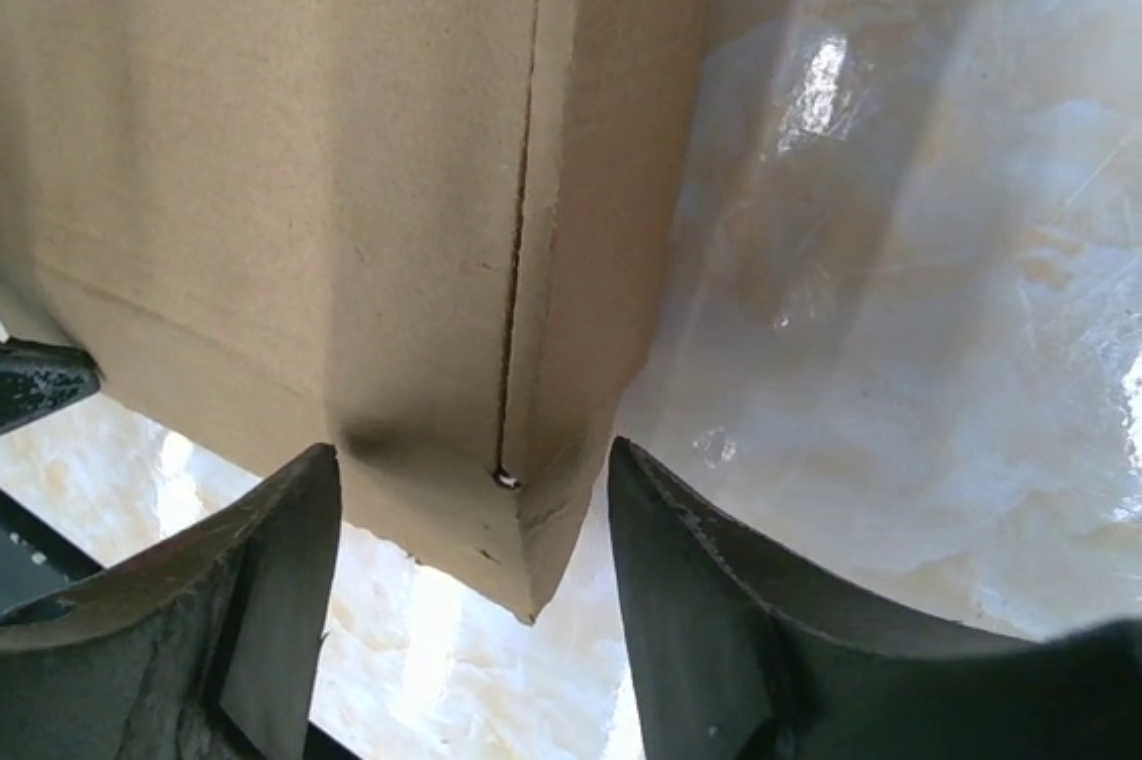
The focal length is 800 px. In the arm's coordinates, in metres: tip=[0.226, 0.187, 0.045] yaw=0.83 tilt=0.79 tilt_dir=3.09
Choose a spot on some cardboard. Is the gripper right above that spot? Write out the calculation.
Cardboard: pixel (304, 138)
Where the gripper would land: (475, 459)
Error right in the picture ≈ -0.021 m
Error up in the picture ≈ 0.058 m
Picture right, in the arm's axes = (cos(yaw), sin(yaw)) = (cos(0.83), sin(0.83)) = (0.675, 0.738)
Picture up, in the arm's axes = (-sin(yaw), cos(yaw)) = (-0.738, 0.675)
Move = error right × picture right + error up × picture up = -0.021 × (0.675, 0.738) + 0.058 × (-0.738, 0.675) = (-0.057, 0.024) m
New position = tip + move = (0.226, 0.187) + (-0.057, 0.024) = (0.169, 0.211) m
Distance to move = √((-0.057)² + 0.024²) = 0.062 m
Lined up (within 0.02 m)? 0.062 ≥ 0.02, so no
